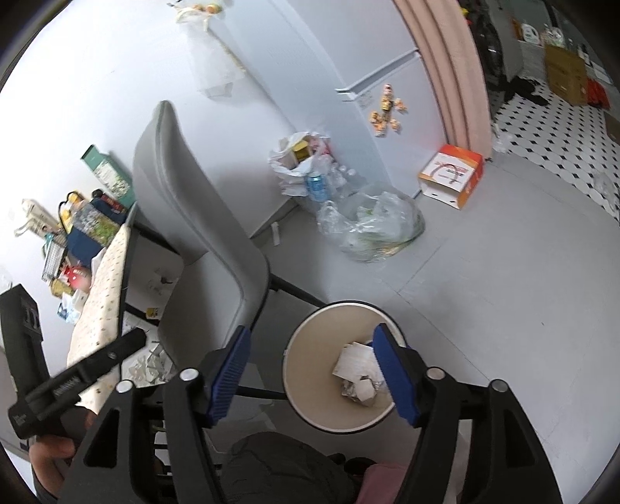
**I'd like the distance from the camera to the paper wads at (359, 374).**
53.9 cm

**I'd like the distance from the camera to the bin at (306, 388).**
45.1 cm

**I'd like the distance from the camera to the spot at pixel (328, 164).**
89.8 cm

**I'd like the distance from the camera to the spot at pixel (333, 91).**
59.0 cm

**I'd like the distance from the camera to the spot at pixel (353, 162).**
91.8 cm

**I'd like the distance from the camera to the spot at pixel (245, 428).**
83.0 cm

